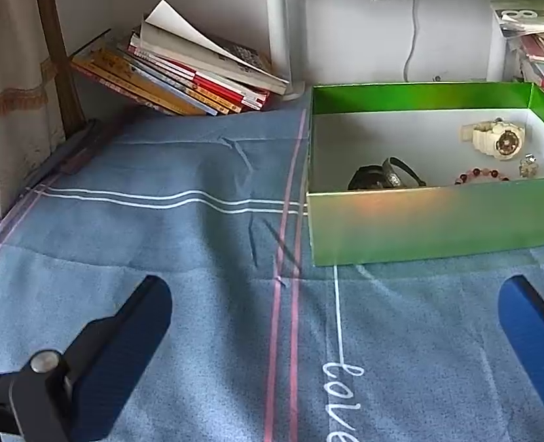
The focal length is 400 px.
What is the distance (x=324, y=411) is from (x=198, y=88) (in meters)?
0.45

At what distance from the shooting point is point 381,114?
43.7 centimetres

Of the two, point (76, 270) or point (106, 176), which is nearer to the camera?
point (76, 270)

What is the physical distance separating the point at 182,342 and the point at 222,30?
532 mm

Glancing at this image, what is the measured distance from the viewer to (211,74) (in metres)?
0.52

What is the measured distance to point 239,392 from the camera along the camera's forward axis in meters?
0.24

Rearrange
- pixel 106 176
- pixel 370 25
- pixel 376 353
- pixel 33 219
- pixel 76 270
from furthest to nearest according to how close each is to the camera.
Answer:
pixel 370 25
pixel 106 176
pixel 33 219
pixel 76 270
pixel 376 353

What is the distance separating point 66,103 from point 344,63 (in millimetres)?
455

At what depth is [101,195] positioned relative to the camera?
17.35 inches

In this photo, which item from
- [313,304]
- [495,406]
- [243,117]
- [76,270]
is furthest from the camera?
[243,117]

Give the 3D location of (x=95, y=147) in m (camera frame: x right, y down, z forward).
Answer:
(-0.260, -0.099, 0.543)

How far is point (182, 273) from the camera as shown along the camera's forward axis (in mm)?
334

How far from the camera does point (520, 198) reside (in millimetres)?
259

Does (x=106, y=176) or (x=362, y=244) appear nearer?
(x=362, y=244)

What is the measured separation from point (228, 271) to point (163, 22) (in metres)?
0.34

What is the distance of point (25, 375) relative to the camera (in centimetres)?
6.8

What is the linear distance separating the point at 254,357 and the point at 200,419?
58mm

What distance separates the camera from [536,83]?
1.376ft

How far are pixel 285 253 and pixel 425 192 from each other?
0.13 meters

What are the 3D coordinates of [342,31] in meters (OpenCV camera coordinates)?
(0.110, -0.310, 0.604)

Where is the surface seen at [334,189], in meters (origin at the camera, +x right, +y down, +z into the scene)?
(0.061, -0.031, 0.393)

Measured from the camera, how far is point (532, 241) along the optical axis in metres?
0.29

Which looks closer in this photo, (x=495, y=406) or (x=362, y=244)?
(x=495, y=406)
